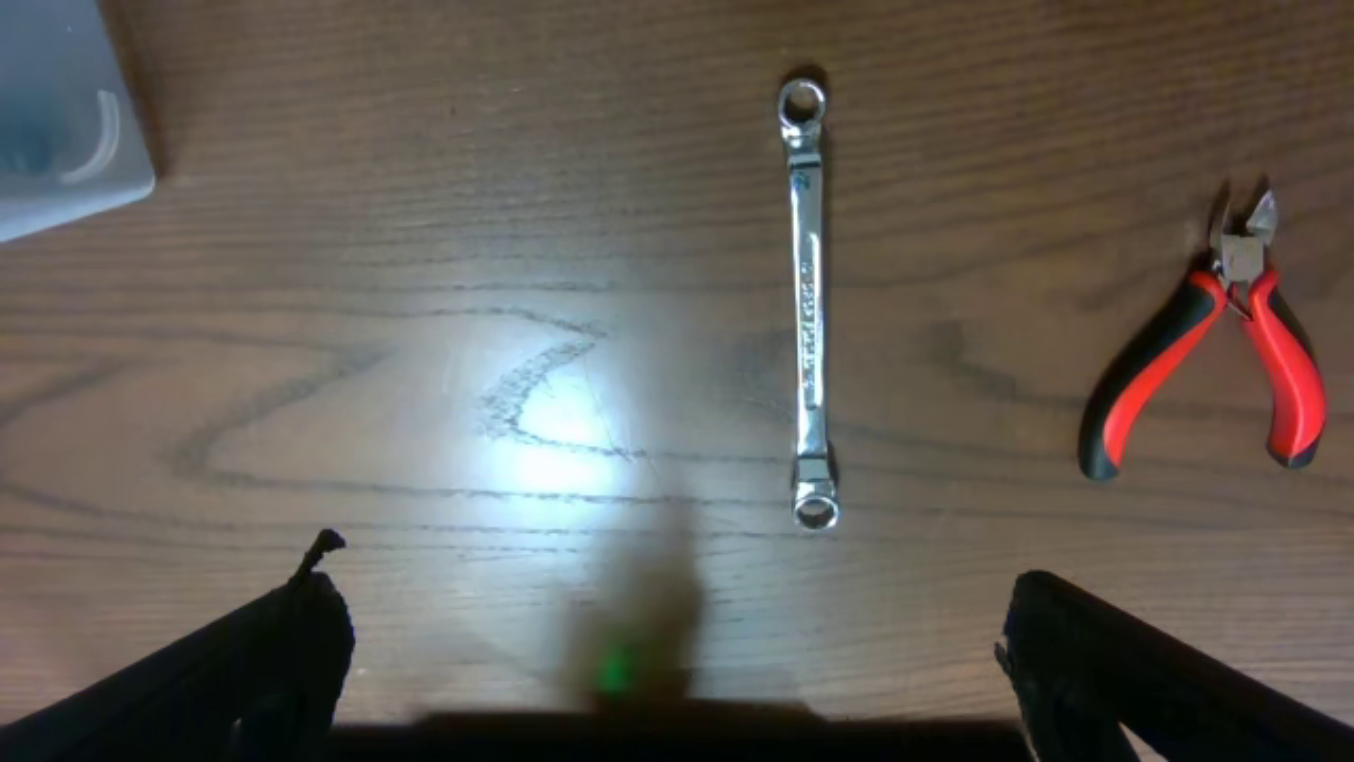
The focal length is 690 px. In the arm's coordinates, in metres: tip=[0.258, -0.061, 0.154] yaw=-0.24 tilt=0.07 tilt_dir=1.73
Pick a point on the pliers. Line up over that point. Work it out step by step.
Pliers: at (1234, 278)
Going straight down, the gripper lands at: (686, 310)
Gap right in the image: about 0.182 m
Gap up in the image: about 0.017 m
Image right, in the arm's axes = (cos(yaw), sin(yaw)) = (cos(-0.24), sin(-0.24)) = (0.971, -0.238)
Image up, in the arm's axes = (-sin(yaw), cos(yaw)) = (0.238, 0.971)
Move = gap right * image right + gap up * image up = 0.182 * (0.971, -0.238) + 0.017 * (0.238, 0.971) = (0.181, -0.027) m
New position = tip + move = (0.258, -0.061) + (0.181, -0.027) = (0.439, -0.088) m
Length of the move = sqrt(0.181^2 + (-0.027)^2) = 0.183 m
Lined up before moving (within 0.02 m)? 0.183 >= 0.02, so no
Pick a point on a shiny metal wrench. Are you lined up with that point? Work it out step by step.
Shiny metal wrench: at (800, 106)
Going straight down, the gripper lands at: (686, 310)
Gap right in the image: about 0.036 m
Gap up in the image: about 0.070 m
Image right, in the arm's axes = (cos(yaw), sin(yaw)) = (cos(-0.24), sin(-0.24)) = (0.971, -0.238)
Image up, in the arm's axes = (-sin(yaw), cos(yaw)) = (0.238, 0.971)
Move = gap right * image right + gap up * image up = 0.036 * (0.971, -0.238) + 0.070 * (0.238, 0.971) = (0.052, 0.059) m
New position = tip + move = (0.258, -0.061) + (0.052, 0.059) = (0.310, -0.002) m
Length of the move = sqrt(0.052^2 + 0.059^2) = 0.079 m
Lined up (within 0.02 m)? 0.079 >= 0.02, so no
